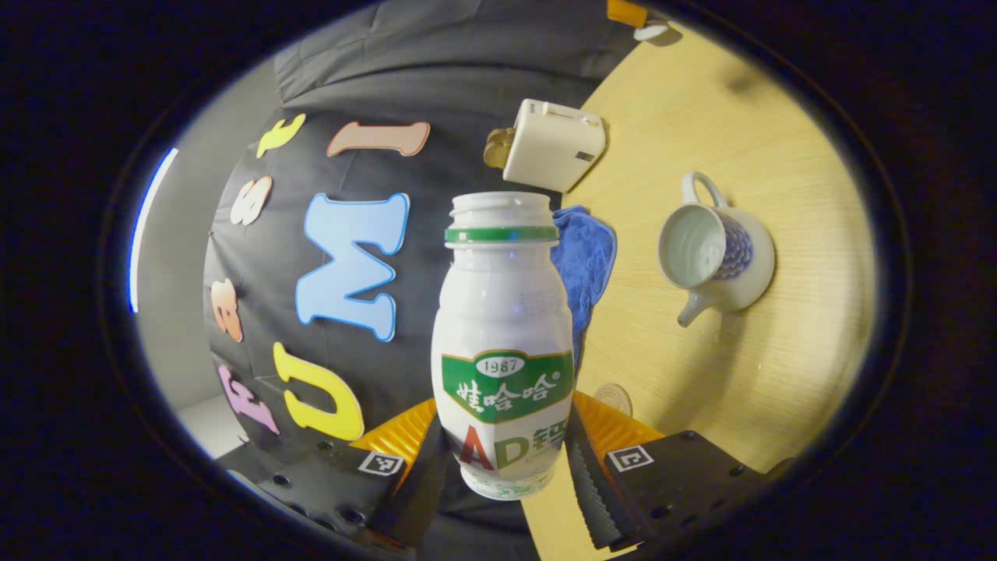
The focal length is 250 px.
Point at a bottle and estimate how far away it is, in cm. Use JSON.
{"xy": [503, 365], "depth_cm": 7.5}
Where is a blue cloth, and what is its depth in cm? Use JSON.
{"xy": [583, 255], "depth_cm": 40.0}
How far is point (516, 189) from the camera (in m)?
0.56
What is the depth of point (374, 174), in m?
0.53
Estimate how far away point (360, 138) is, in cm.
54.2
